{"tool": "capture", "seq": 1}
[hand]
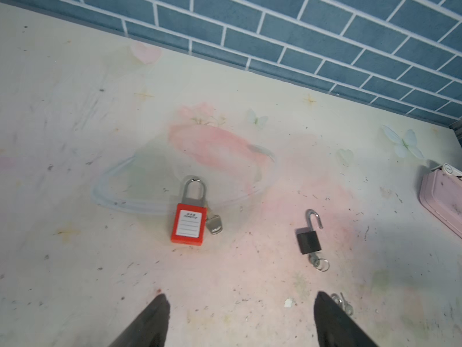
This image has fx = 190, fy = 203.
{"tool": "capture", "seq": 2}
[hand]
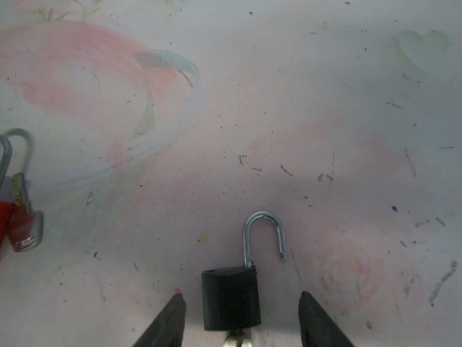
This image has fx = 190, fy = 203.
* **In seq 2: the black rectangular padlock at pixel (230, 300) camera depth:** 10.2 centimeters
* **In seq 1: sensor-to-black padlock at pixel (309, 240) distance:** 28.1 centimeters
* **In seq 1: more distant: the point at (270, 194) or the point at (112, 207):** The point at (270, 194)
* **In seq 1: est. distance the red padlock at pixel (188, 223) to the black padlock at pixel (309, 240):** 17.8 centimeters
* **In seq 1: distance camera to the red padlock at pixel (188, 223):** 24.6 centimeters
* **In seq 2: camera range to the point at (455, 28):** 14.0 centimeters
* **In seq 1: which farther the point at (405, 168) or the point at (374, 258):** The point at (405, 168)
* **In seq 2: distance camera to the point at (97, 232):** 13.4 centimeters
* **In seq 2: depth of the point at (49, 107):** 16.3 centimeters
